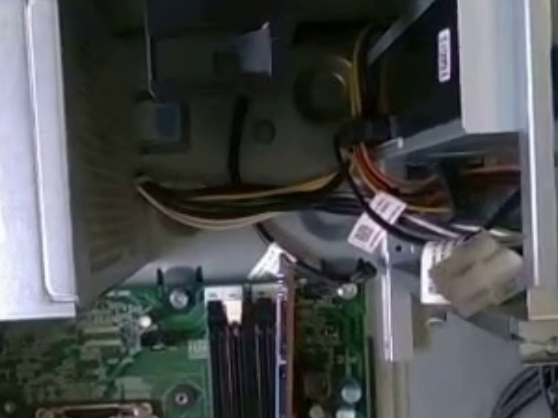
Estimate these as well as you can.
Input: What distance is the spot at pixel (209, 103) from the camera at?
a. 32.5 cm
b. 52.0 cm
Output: a
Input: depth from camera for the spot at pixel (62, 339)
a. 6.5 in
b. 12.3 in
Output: b
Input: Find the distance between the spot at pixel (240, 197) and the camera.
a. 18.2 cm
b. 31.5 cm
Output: b
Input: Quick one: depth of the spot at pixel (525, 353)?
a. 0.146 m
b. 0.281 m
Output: b
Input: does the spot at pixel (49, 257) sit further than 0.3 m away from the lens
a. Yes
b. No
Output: b
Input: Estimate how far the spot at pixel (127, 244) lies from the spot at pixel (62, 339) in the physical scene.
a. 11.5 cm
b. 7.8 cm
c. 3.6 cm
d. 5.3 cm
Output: b
